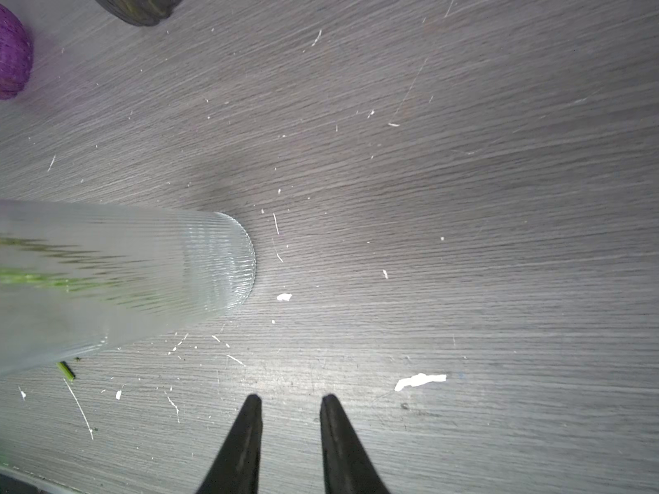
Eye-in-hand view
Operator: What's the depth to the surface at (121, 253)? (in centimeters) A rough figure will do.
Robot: 13 centimeters.
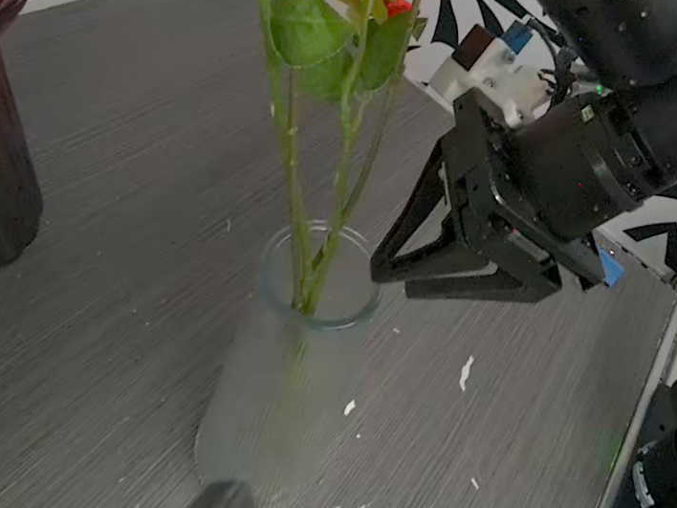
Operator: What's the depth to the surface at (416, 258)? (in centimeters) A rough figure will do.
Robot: 32 centimeters.
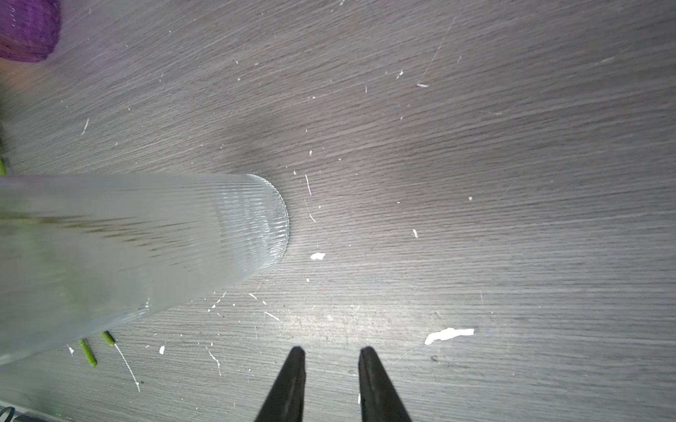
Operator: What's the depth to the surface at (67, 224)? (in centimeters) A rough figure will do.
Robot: 11 centimeters.
